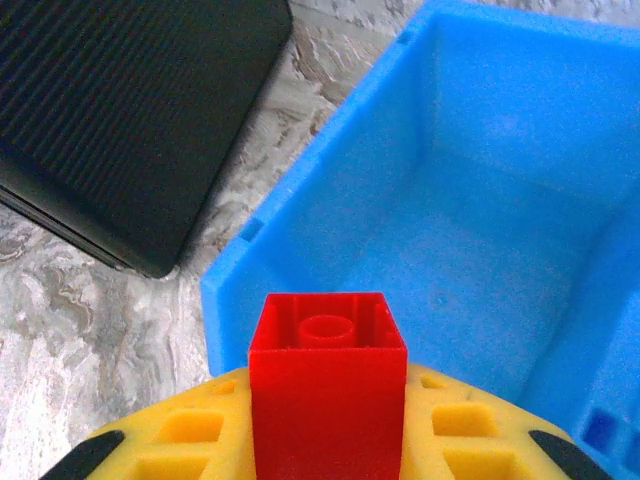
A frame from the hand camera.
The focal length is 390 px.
The z-distance from the camera to the point at <262, 251> is 7 inches.
Between the point at <367, 366> and the point at <228, 301>, the one closer to the camera is the point at <367, 366>.
Relative to the camera, the point at <507, 357> sits at a depth of 9 inches.
Relative to the camera, the point at <449, 214> sits at a depth of 11 inches.
Seen from the camera, the point at <417, 384> lies at a depth of 3 inches.
The scene depth at the point at <288, 232> is 7 inches.
The straight-line distance between the point at <417, 384> and the point at <228, 301> is 4 inches.
